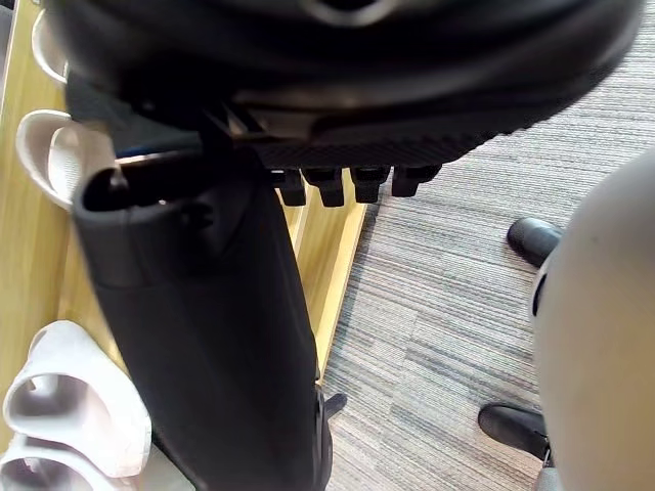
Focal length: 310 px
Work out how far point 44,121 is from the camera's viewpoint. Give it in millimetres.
Close to 236 millimetres.
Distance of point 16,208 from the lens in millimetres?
About 322 millimetres from the camera.
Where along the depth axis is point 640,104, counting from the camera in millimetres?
Maybe 448 millimetres.
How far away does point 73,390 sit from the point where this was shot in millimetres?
Around 299 millimetres.
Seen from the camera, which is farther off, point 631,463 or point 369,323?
Point 369,323.
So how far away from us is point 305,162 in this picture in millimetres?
It's roughly 66 millimetres from the lens.
